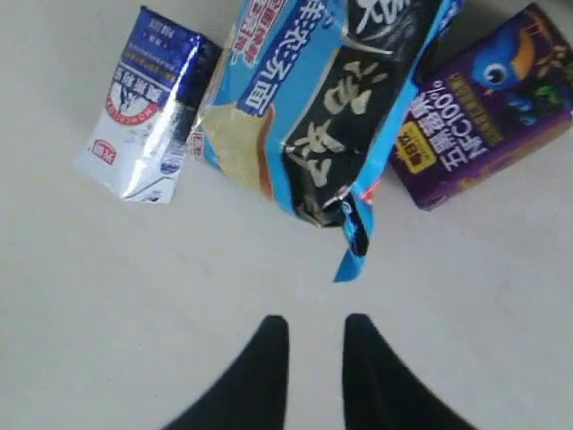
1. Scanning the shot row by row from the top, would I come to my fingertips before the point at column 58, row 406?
yes
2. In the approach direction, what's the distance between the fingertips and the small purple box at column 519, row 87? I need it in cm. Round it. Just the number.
11
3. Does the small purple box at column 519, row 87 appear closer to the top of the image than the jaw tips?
yes
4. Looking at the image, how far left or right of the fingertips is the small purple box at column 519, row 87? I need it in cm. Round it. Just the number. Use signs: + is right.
+9
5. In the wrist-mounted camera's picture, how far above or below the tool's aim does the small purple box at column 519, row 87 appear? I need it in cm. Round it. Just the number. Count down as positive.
-5
